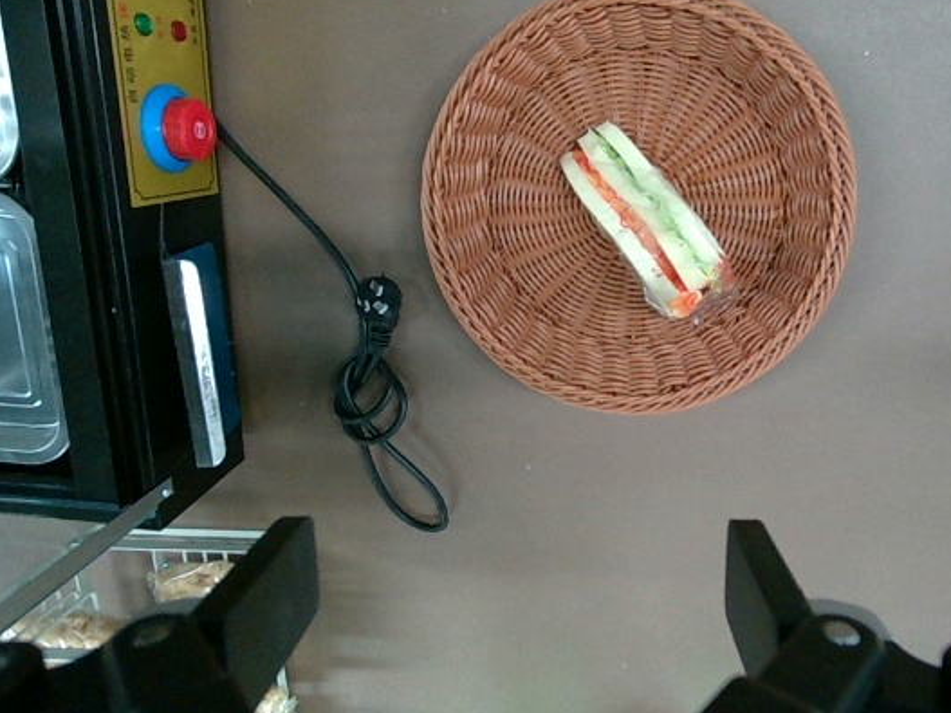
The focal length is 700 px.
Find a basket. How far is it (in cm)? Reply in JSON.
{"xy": [520, 134], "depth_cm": 50.8}
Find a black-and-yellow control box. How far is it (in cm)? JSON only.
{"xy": [152, 46], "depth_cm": 45.0}
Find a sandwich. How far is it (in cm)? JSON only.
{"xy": [646, 221], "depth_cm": 43.5}
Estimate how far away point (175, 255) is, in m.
0.484
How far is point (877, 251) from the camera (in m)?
0.518
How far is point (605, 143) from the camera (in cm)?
47.8
